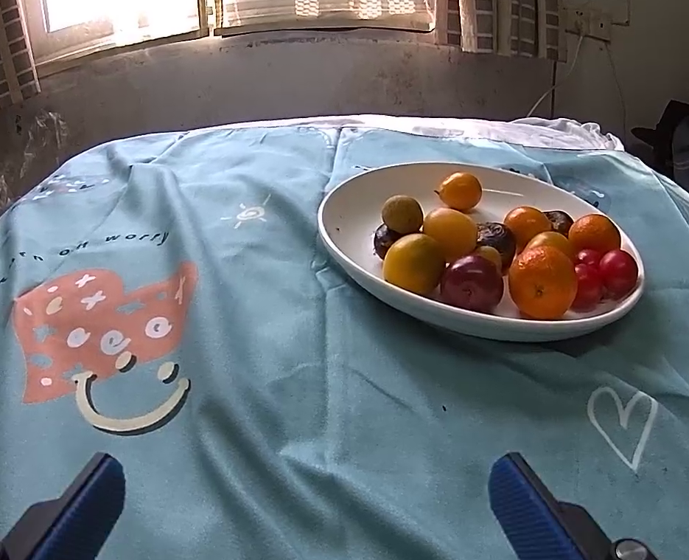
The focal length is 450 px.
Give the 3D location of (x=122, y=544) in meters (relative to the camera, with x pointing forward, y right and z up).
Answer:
(0.148, -0.091, -0.108)

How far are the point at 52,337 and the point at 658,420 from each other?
14.73 inches

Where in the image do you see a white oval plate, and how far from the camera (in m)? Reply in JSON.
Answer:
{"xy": [349, 231], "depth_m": 0.355}

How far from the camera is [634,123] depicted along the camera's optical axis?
1.161 meters

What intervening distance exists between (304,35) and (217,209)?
31.34 inches

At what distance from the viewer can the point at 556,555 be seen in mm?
71

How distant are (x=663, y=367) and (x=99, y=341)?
36.0 cm

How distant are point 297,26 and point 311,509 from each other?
1.061 m

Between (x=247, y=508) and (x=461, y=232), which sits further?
(x=461, y=232)

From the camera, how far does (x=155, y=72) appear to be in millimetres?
971

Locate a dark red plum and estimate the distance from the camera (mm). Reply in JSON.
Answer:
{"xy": [471, 293], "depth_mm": 258}

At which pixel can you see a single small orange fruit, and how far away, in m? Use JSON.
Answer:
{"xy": [460, 189], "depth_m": 0.393}

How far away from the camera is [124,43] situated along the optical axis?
0.898 m

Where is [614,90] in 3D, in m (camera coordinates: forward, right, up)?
(1.109, 0.822, 0.588)

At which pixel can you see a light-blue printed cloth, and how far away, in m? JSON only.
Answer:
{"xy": [275, 419], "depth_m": 0.207}

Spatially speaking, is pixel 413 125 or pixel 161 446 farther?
pixel 413 125

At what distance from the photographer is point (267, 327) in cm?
26.6

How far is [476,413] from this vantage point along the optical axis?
0.219m

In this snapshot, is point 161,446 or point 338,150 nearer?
point 161,446

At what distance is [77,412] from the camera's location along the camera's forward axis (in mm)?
205

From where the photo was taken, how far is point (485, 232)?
319 millimetres
